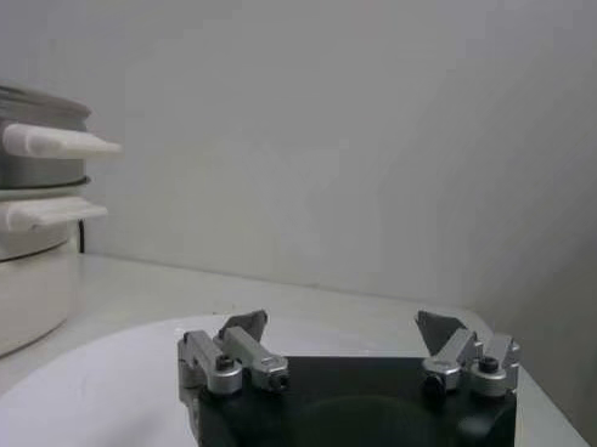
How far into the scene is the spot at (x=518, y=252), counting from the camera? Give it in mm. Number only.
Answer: 586
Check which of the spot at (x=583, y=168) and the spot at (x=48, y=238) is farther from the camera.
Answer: spot at (x=583, y=168)
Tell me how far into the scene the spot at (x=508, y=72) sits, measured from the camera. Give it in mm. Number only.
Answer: 547
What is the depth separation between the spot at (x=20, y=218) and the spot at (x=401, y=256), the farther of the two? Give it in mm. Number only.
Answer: 292
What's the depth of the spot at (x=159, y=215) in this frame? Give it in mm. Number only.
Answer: 656
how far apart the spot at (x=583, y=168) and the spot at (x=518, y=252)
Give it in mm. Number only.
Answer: 152
